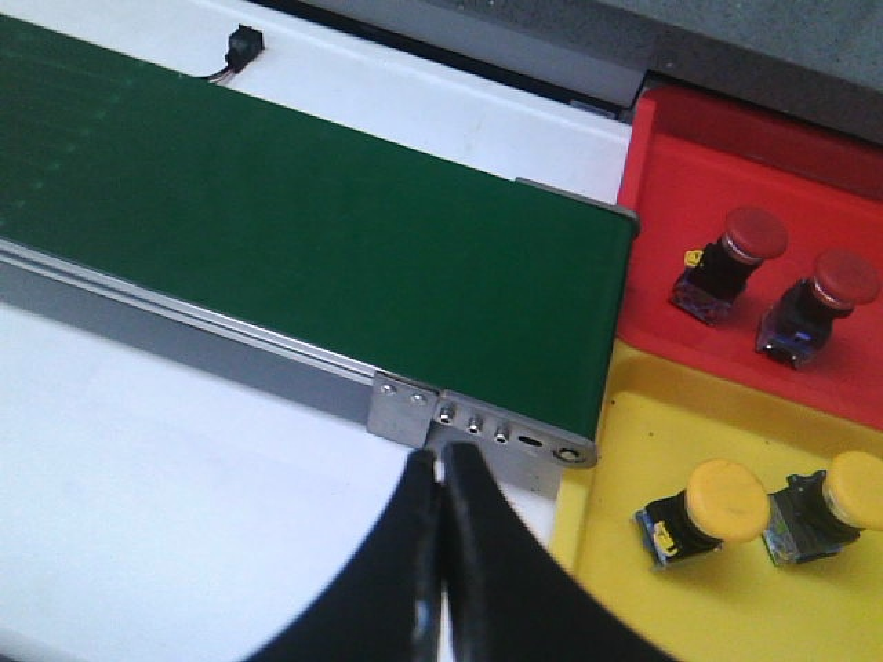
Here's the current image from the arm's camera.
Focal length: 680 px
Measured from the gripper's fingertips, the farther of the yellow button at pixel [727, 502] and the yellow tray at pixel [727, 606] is the yellow tray.
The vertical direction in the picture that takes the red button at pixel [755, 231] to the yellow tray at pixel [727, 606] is down.
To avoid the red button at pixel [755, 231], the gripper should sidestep left.
